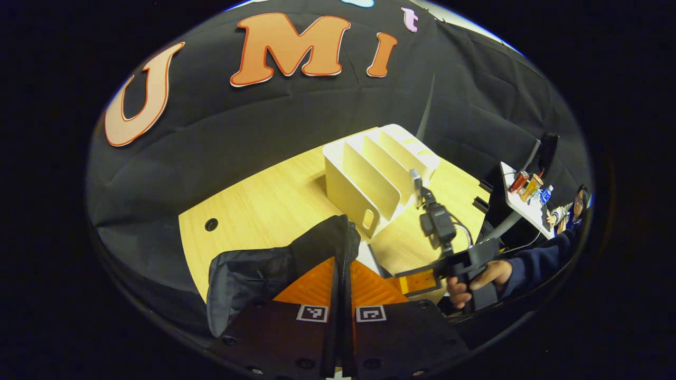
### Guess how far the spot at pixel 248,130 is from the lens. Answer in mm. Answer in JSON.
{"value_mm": 468}

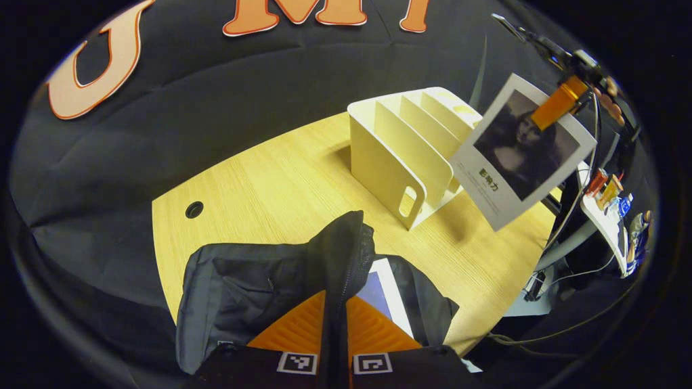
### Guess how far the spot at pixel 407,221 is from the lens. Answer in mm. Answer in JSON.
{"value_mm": 443}

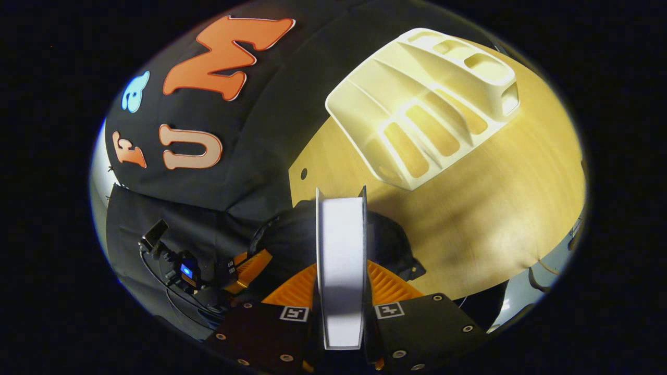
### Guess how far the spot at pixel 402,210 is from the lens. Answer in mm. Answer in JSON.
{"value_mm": 349}

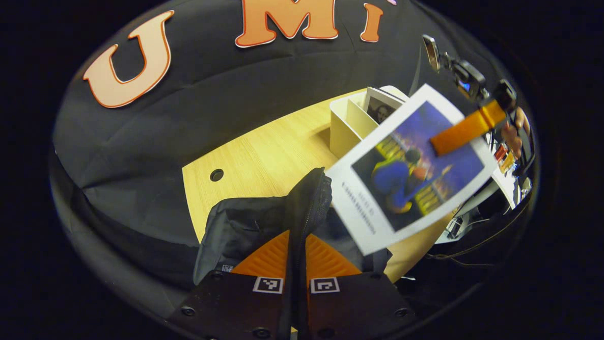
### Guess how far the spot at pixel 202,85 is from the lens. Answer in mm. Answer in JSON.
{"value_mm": 354}

